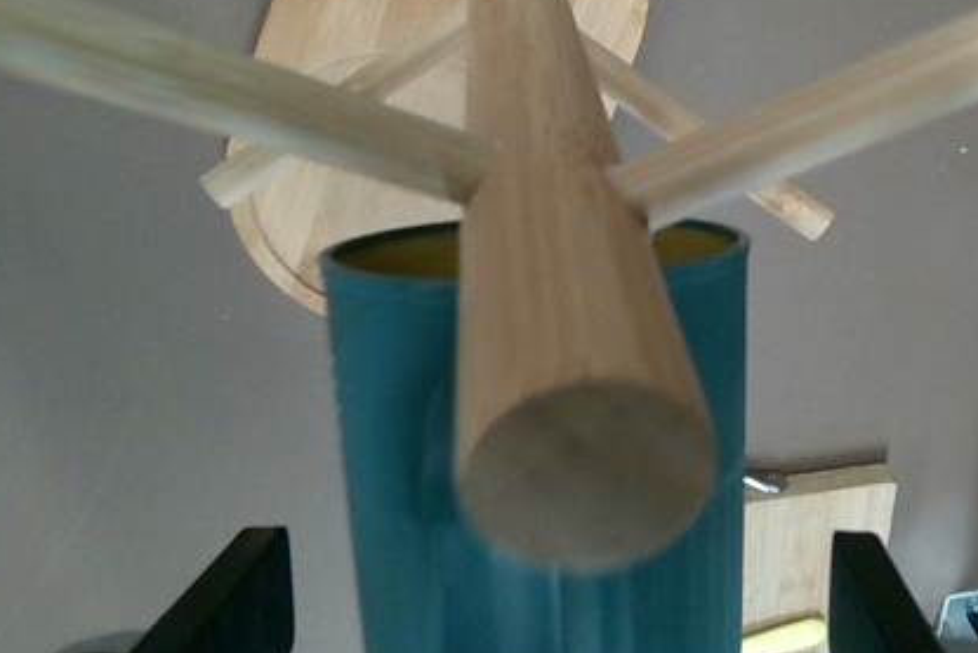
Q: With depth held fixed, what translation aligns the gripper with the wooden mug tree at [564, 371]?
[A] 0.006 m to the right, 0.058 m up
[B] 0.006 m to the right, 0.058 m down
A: A
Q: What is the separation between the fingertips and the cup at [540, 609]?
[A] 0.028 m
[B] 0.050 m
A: B
